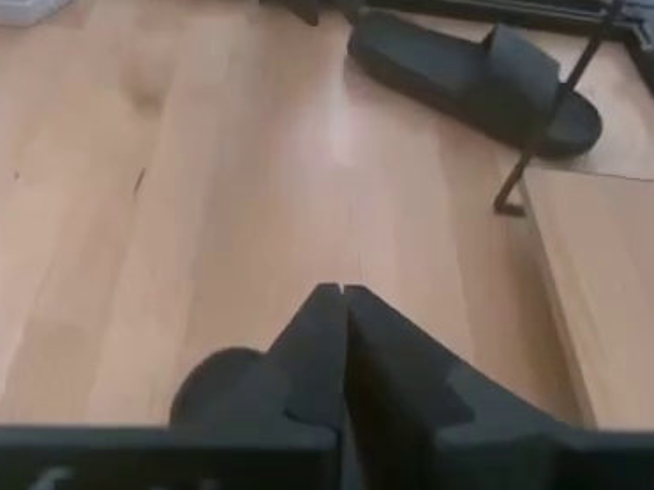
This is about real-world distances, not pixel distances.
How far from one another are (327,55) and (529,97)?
7.39 inches

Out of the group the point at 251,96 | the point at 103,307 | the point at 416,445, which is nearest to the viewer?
the point at 416,445

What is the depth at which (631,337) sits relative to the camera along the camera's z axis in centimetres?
35.9

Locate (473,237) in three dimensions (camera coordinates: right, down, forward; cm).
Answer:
(10.9, -0.6, 44.4)

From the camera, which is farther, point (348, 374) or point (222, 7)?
point (222, 7)

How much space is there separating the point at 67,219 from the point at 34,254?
3.4 cm

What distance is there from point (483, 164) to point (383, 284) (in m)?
0.162

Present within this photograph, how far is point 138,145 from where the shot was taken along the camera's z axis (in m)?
0.436

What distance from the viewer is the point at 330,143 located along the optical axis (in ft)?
1.562

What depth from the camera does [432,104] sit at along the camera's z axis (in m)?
0.524

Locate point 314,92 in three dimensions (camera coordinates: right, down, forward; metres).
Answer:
(-0.012, -0.136, 0.511)

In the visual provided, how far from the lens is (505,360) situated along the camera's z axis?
38.4cm

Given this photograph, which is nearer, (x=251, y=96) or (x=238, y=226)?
(x=238, y=226)

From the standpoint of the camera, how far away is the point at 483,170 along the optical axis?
49.2 centimetres

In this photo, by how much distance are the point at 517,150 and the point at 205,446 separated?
0.516 metres

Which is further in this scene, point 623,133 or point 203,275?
point 623,133

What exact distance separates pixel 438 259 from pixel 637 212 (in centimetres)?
14.5

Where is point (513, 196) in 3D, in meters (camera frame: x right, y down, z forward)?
(0.150, -0.040, 0.479)

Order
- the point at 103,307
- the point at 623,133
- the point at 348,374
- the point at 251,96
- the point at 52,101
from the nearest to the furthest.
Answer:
the point at 348,374, the point at 103,307, the point at 52,101, the point at 251,96, the point at 623,133

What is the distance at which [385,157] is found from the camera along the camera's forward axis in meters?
0.478

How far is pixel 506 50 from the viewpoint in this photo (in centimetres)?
49.2

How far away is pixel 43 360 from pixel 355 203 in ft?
0.788

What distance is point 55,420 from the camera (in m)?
0.306
